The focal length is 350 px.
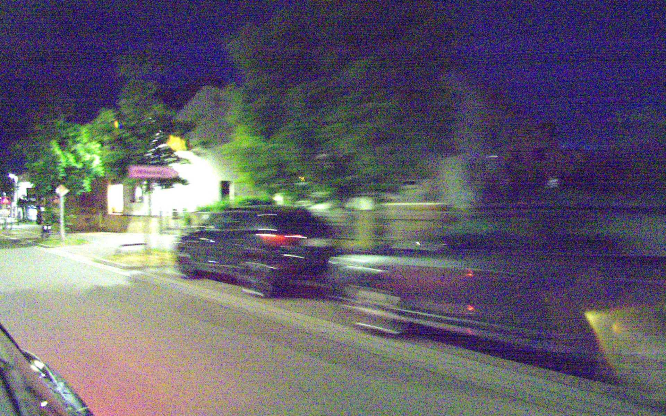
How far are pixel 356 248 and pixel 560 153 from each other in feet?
124

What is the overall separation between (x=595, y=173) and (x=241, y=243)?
15.9 metres

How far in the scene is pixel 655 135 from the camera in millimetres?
6510

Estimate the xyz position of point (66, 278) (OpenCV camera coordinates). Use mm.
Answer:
(-5932, 1594, 7861)

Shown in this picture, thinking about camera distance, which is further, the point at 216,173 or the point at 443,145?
the point at 216,173

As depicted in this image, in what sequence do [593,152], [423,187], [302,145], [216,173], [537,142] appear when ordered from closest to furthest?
[593,152] → [302,145] → [423,187] → [216,173] → [537,142]

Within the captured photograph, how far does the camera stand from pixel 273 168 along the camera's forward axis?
10.00 meters

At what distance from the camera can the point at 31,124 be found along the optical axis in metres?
16.6

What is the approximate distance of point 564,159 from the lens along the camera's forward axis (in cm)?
3408

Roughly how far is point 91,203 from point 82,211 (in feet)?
3.60

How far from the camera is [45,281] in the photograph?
24.9 feet

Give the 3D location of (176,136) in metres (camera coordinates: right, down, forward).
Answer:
(-4.66, -2.11, 10.62)

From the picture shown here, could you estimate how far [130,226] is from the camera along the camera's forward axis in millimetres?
21735

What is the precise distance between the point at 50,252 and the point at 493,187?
20686 millimetres

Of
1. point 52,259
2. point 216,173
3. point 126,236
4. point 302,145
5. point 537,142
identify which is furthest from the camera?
point 537,142

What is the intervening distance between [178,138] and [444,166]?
968 centimetres

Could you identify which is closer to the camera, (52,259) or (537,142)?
(52,259)

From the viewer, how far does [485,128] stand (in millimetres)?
17480

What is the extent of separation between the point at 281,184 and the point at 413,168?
4.71m

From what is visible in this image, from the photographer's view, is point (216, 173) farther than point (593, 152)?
Yes

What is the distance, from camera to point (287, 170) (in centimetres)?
1133

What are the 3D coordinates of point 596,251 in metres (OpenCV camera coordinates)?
(2.08, 0.34, 2.68)

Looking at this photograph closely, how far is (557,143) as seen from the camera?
34.3 metres
